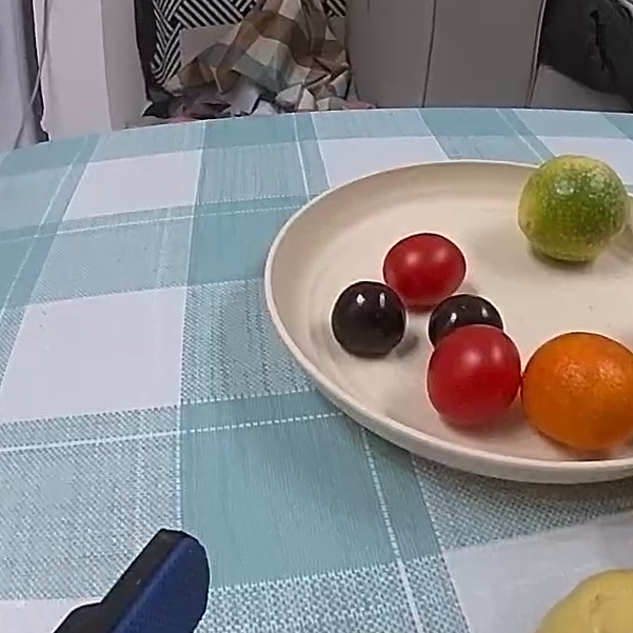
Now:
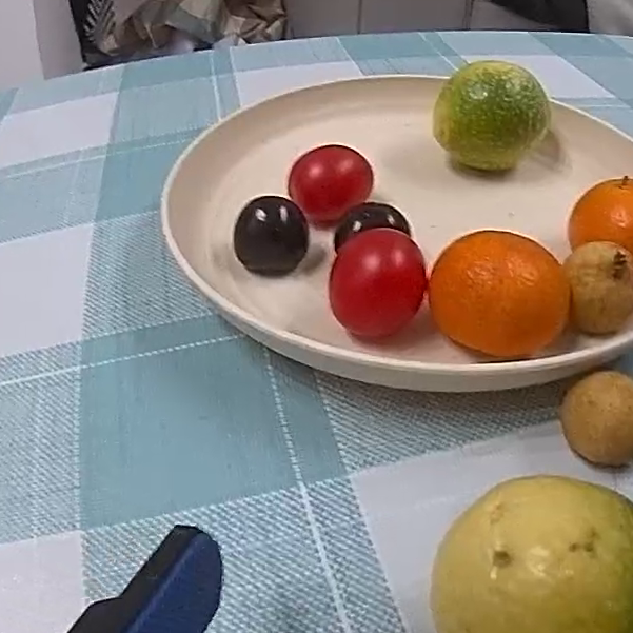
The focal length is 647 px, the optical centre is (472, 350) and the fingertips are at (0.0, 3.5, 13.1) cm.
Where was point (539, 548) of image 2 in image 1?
out of view
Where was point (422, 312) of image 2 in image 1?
[514, 405]
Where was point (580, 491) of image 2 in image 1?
out of view
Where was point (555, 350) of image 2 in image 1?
out of view
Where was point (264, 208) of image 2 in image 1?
[364, 293]
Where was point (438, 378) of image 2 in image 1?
[529, 471]
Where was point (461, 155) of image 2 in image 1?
[545, 246]
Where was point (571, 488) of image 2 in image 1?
out of view
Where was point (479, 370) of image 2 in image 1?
[568, 466]
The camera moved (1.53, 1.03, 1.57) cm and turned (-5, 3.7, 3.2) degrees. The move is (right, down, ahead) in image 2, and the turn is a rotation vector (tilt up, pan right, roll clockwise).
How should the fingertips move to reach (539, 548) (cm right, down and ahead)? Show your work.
Same point in image 1: out of view, so can't triangulate
Depth ≈ 10.5 cm
Right of the camera = (x - centre x) * depth / focal length = (539 - 472) * 10.5 / 647 = 1.1 cm
Down from the camera = (y - centre y) * depth / focal length = (548 - 350) * 10.5 / 647 = 3.2 cm
From the fingertips = (right, down, depth) - fingertips = (1.1, 3.2, 10.5) - (0.0, 3.5, 13.1) = (1.1, -0.3, -2.6) cm
Would the fingertips close on that exact spot? yes
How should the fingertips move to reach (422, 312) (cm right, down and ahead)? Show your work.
Same point in image 1: (514, 405)
Lens distortion: small
Without the rotation = (514, 405) rotated by (5, -3.7, -3.2) degrees = (473, 347)
Parallax in x = 473 - 422 = 51 px
Pixels from centre = 473 - 472 = 1 px
Depth = (focal length * move right - pixels from centre * move ahead) / parallax = (647 * 1.53 - 1 * 1.57) / 51 = (989.91 - 1.57) / 51 = 988.34 / 51 = 19.4 cm
Right of the camera = (x - centre x) * depth / focal length = (422 - 472) * 19.4 / 647 = -1.5 cm
Down from the camera = (y - centre y) * depth / focal length = (312 - 350) * 19.4 / 647 = -1.1 cm
From the fingertips = (right, down, depth) - fingertips = (-1.5, -1.1, 19.4) - (0.0, 3.5, 13.1) = (-1.5, -4.6, 6.3) cm
Would the fingertips close on that exact spot? no
